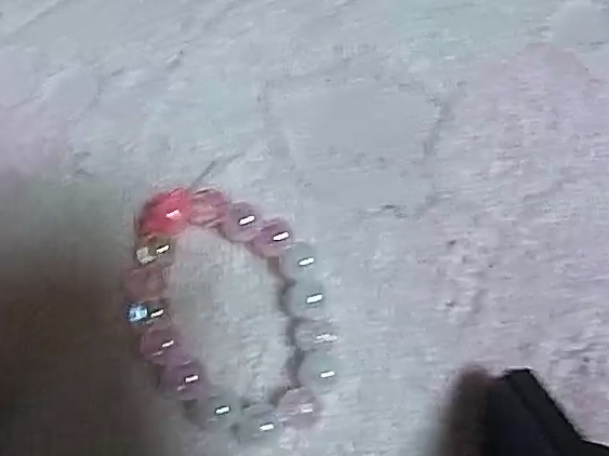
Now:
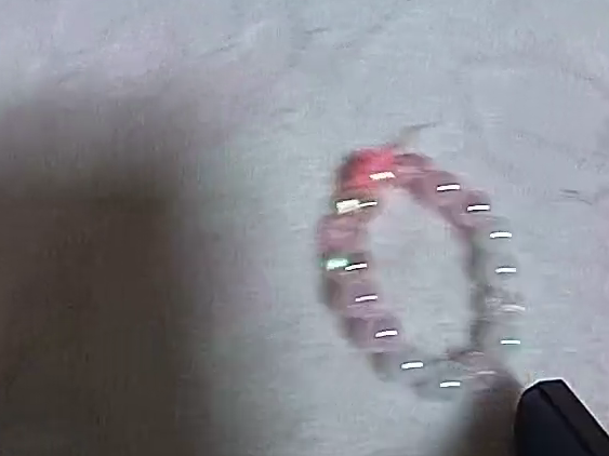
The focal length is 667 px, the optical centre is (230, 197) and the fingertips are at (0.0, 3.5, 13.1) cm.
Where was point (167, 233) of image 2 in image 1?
out of view
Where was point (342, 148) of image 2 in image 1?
[140, 189]
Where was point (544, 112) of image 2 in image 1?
[358, 128]
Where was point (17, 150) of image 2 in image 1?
out of view
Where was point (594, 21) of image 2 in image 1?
[414, 28]
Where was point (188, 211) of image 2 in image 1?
out of view
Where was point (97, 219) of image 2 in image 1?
out of view
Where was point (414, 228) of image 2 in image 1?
[214, 266]
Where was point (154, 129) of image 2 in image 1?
out of view
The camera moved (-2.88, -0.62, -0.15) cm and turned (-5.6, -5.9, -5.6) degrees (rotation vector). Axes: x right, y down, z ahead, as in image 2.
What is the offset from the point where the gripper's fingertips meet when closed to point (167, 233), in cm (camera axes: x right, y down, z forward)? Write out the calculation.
Same point in image 1: out of view, so can't triangulate
Depth by eye ≈ 13.8 cm
Right of the camera = (x − centre x) × depth ÷ focal length = (167 − 230) × 13.8 ÷ 667 = -1.3 cm
Down from the camera = (y − centre y) × depth ÷ focal length = (233 − 197) × 13.8 ÷ 667 = 0.7 cm
From the fingertips = (right, down, depth) − fingertips = (-1.3, 0.7, 13.8) − (0.0, 3.5, 13.1) = (-1.3, -2.8, 0.7) cm
Would the fingertips close on that exact spot? no
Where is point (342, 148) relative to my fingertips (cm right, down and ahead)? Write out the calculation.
Same point in image 1: (140, 189)
Lens distortion: small
Corrected for the turn = (140, 189) rotated by (5.6, 5.9, 5.6) degrees = (213, 118)
Shift in x = 213 − 342 = -129 px
Pixels from centre = 213 − 230 = -17 px
Depth = (focal length × move right − pixels from centre × move ahead) ÷ shift = (667 × (-2.88) − (-17) × (-0.15)) ÷ (-129) = (-1920.96 − 2.55) ÷ (-129) = -1923.51 ÷ (-129) = 14.9 cm
Right of the camera = (x − centre x) × depth ÷ focal length = (342 − 230) × 14.9 ÷ 667 = 2.5 cm
Down from the camera = (y − centre y) × depth ÷ focal length = (148 − 197) × 14.9 ÷ 667 = -1.1 cm
From the fingertips = (right, down, depth) − fingertips = (2.5, -1.1, 14.9) − (0.0, 3.5, 13.1) = (2.5, -4.6, 1.8) cm
Would the fingertips close on that exact spot? no
